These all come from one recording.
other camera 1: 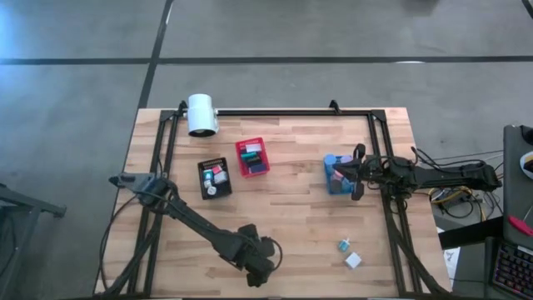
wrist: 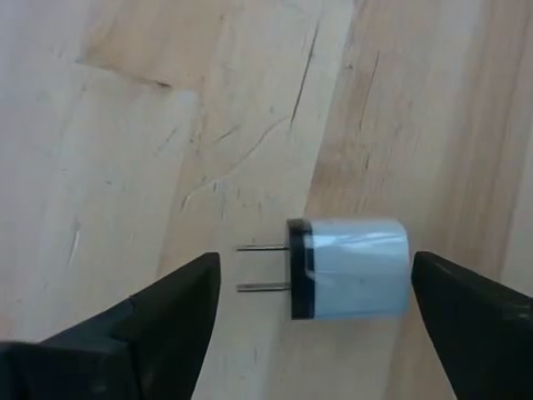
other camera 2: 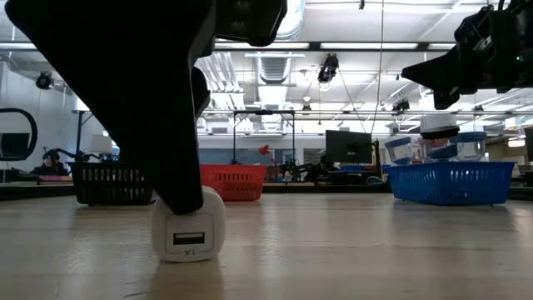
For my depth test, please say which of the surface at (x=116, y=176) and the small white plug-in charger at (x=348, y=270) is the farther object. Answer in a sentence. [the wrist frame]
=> The surface at (x=116, y=176) is deeper.
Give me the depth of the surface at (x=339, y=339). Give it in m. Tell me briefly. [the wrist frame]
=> Roughly 0.13 meters.
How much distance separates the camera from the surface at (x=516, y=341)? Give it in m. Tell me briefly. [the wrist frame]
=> Maybe 0.06 meters.
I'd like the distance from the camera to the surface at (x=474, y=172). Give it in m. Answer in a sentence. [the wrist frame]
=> The depth is 0.12 meters.
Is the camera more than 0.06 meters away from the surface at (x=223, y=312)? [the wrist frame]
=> yep
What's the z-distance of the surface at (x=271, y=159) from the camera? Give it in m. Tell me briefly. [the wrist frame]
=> Looks like 0.13 meters.
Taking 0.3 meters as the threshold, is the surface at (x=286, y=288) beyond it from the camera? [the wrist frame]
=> nope
